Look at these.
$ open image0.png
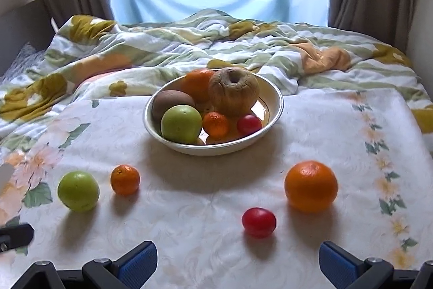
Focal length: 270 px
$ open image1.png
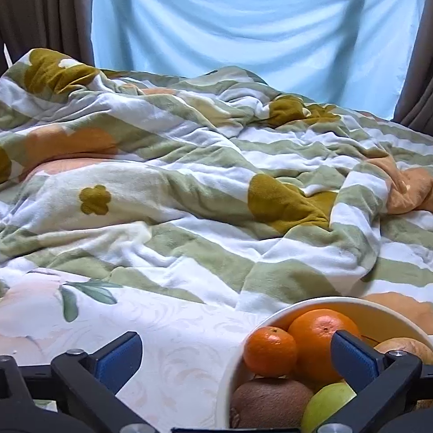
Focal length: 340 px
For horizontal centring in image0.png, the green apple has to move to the right.
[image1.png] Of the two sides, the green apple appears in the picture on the right.
